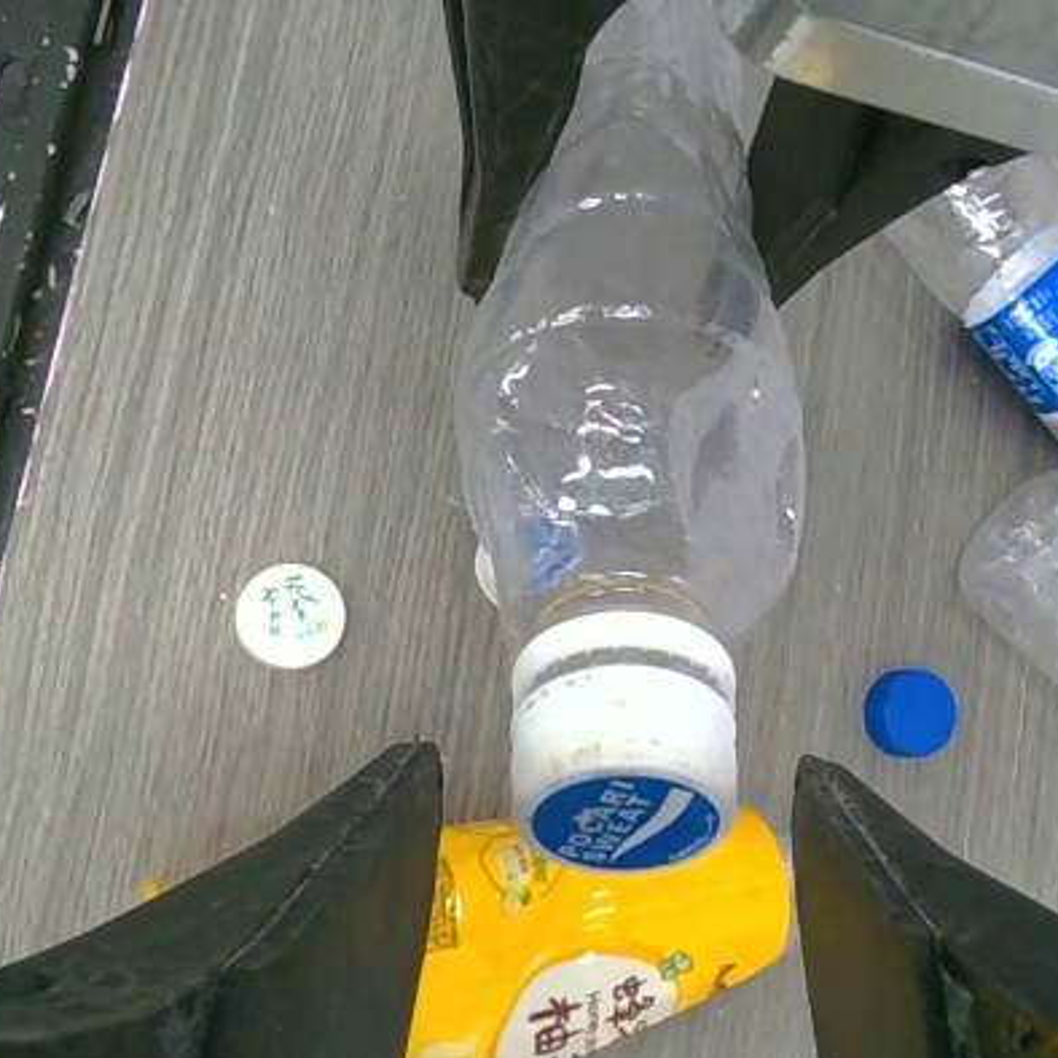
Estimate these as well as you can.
[request] If a robot misplaced the blue-and-white bottle cap at (621,766) onto the blue cap at (906,704)'s location, which direction in the image fixes it, right or left?
[reply] Left
[request] Which horizontal direction in the camera image points from the blue-and-white bottle cap at (621,766) toward the blue cap at (906,704): left or right?
[reply] Right
[request] Advising a photographer using on-camera flash on two matching objects: which risks being underexposed, the blue-and-white bottle cap at (621,766) or the blue cap at (906,704)?
[reply] The blue cap
